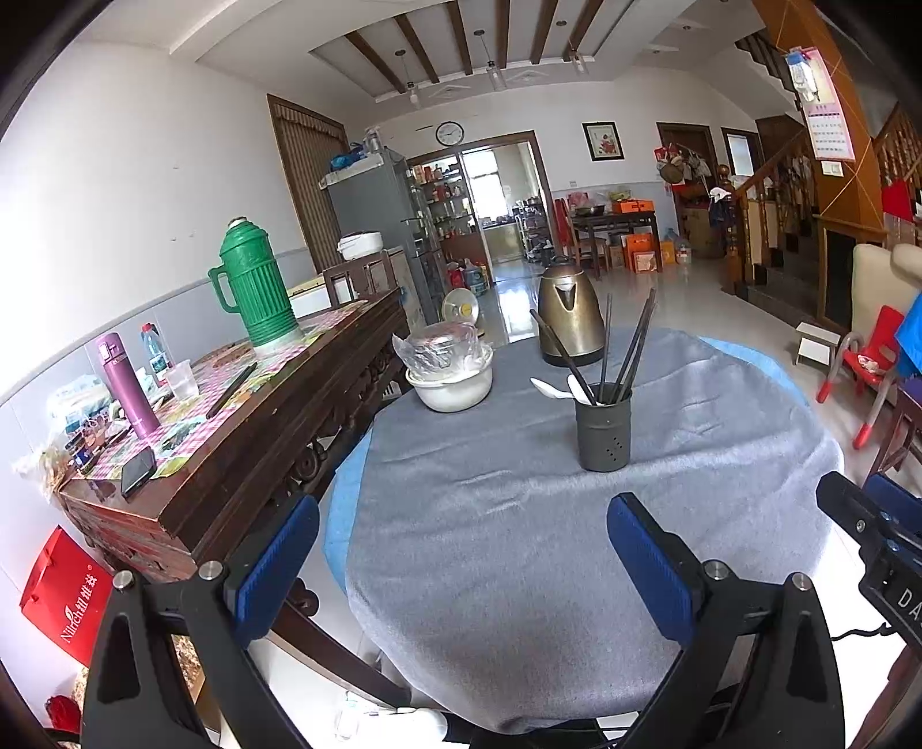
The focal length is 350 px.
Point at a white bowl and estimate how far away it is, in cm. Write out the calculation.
Pixel: (452, 389)
Endpoints: (417, 393), (492, 380)
Size in the image = sqrt((492 - 417)^2 + (393 - 380)^2) = 76 px
True size: about 15.0 cm
Depth = focal length * true size / size in the image = 350 * 15.0 / 76 = 69.1 cm
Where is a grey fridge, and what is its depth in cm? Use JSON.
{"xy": [375, 202], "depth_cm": 269.1}
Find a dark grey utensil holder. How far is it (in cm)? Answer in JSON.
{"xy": [603, 429], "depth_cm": 42.2}
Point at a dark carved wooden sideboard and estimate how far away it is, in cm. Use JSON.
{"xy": [242, 461], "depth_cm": 41.0}
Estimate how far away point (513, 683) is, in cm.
24.2
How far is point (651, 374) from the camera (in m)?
0.632
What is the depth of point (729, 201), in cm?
200.5
